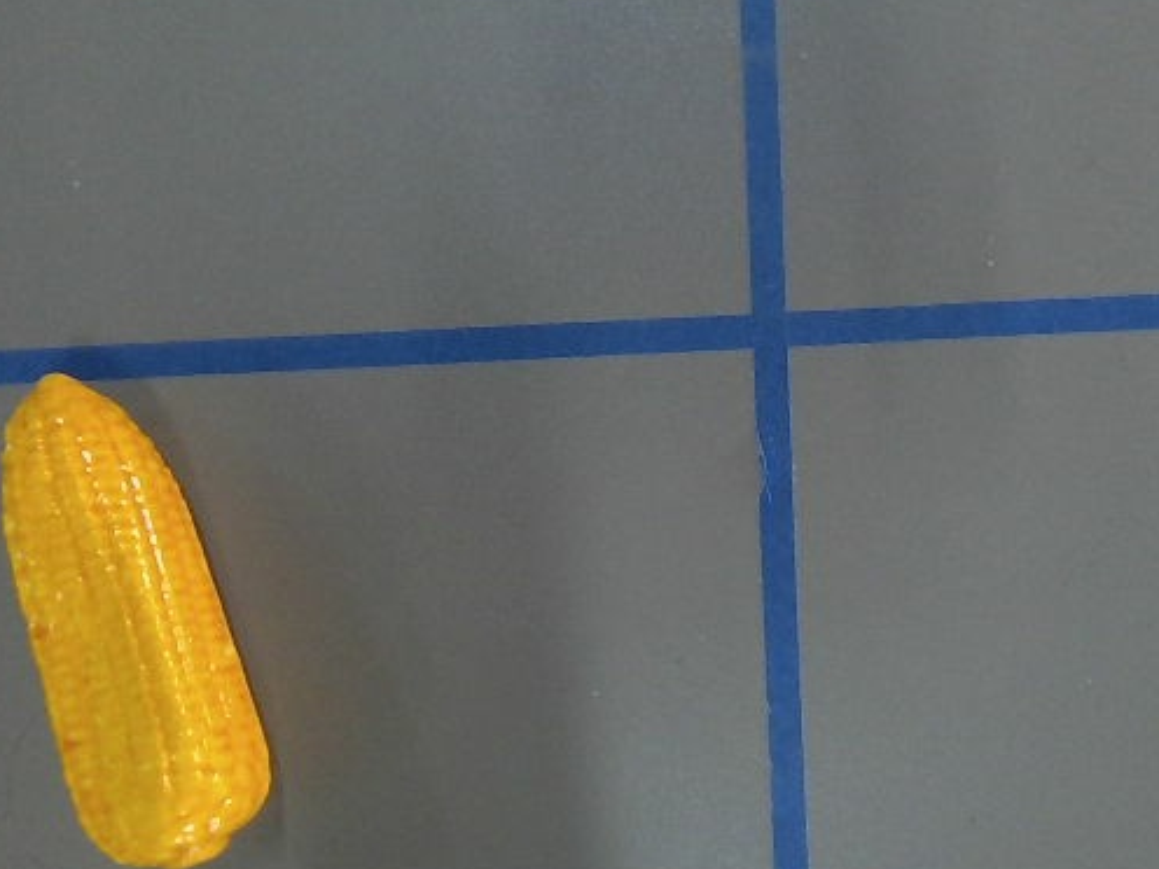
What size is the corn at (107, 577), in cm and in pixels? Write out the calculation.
True span ≈ 13.7 cm
Edges: (44, 377), (198, 863)
Span in pixels = √((198 − 44)² + (863 − 377)²) = 510 px
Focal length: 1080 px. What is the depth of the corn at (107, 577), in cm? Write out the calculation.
Depth = focal length × true span ÷ span in pixels = 1080 × 13.7 ÷ 510 = 29.0 cm
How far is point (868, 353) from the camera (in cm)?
31.1
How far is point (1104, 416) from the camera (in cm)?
31.1
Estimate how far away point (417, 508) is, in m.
0.314
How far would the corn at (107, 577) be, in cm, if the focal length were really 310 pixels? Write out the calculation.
Depth = focal length × true span ÷ span in pixels = 310 × 13.7 ÷ 510 = 8.3 cm
